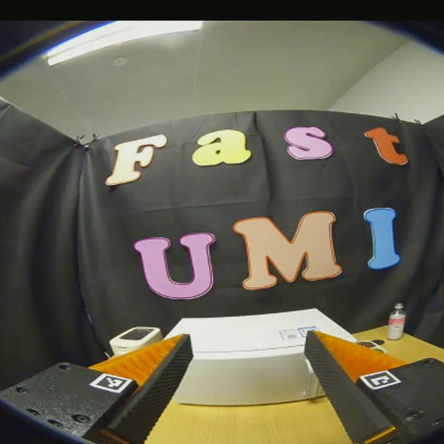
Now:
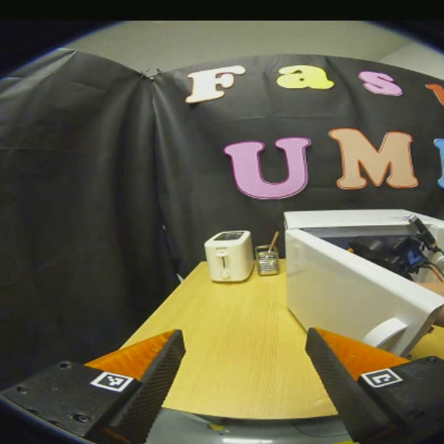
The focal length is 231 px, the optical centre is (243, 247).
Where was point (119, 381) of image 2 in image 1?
on the gripper
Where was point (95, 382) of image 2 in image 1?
on the gripper
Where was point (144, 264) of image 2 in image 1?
[70, 349]
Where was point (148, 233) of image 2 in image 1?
[71, 321]
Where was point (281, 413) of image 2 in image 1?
out of view
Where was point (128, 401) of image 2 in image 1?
on the gripper
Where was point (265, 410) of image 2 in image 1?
out of view
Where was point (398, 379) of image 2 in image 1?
on the gripper
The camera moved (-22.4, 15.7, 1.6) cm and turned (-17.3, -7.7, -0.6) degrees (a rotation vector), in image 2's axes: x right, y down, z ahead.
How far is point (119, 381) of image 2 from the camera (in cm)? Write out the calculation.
In image 1: it moves with the camera, so can't triangulate
Depth: about 7.0 cm
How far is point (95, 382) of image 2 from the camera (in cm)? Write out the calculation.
In image 1: it moves with the camera, so can't triangulate
Depth: about 6.5 cm
